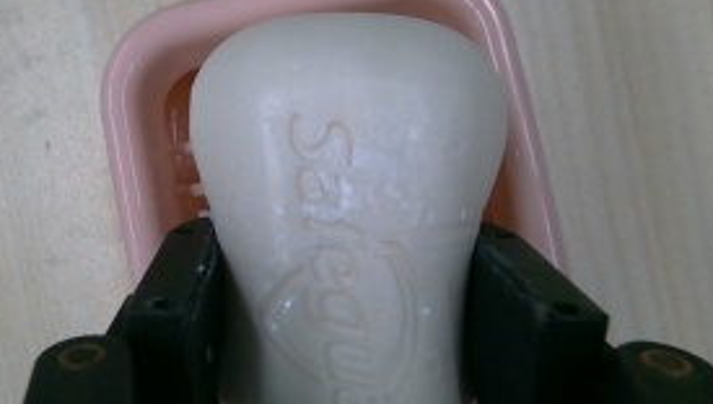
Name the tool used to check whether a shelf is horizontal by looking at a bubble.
A spirit level.
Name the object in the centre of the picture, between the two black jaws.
A bar of soap.
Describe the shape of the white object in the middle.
It has a wide, rounded top end and curves inward to a narrower waist.
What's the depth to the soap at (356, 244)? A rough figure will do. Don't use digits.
seven centimetres
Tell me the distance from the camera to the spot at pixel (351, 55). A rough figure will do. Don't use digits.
seven centimetres
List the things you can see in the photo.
A white bar of soap, a pink soap dish, two black gripper jaws and a pale surface are in view.
